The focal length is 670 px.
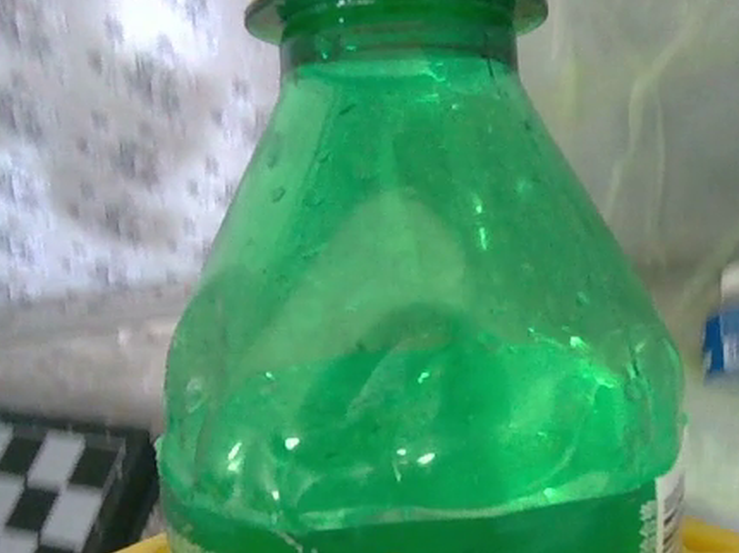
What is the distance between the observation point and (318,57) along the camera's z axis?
0.077 meters

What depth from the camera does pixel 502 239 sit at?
6.7 centimetres

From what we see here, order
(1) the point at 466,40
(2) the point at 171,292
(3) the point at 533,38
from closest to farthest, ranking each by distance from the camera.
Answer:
(1) the point at 466,40, (3) the point at 533,38, (2) the point at 171,292

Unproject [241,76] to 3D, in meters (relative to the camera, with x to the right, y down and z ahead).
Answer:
(-0.088, -0.140, 0.482)

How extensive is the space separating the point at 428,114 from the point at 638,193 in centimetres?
41.3

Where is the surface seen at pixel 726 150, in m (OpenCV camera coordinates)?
(0.222, -0.079, 0.400)

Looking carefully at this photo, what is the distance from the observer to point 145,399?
63.0cm

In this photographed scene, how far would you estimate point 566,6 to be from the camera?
342mm

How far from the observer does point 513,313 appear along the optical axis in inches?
2.49

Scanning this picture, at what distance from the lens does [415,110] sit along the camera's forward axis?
0.072m

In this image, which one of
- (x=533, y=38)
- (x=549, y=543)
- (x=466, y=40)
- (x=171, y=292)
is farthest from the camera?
(x=171, y=292)

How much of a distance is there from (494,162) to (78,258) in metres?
0.662

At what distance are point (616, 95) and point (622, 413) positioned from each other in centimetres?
36.4

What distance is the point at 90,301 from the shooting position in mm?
726

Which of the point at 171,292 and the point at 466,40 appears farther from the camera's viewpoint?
the point at 171,292

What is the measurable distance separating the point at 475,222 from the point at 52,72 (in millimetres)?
500

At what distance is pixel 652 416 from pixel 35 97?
53.9 cm

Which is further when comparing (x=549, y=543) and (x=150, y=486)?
(x=150, y=486)

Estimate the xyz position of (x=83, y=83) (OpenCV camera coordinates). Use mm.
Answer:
(-201, -136, 497)

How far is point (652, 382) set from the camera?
6.4 centimetres

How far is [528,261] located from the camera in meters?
0.067

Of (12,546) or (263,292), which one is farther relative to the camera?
(12,546)
